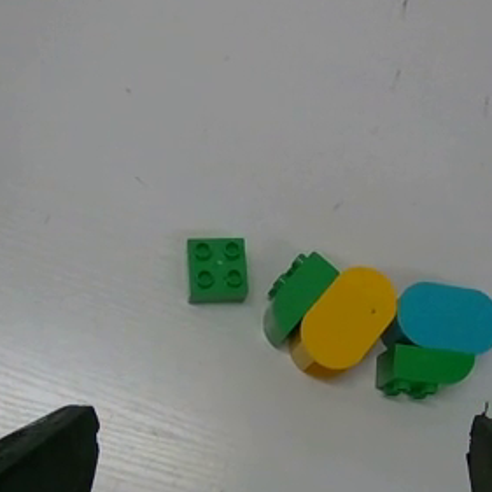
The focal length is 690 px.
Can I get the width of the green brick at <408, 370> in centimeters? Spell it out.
Three centimetres
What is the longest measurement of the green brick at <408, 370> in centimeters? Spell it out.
Five centimetres
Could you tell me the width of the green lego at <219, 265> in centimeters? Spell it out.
Three centimetres
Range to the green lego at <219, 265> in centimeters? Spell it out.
Thirty-seven centimetres
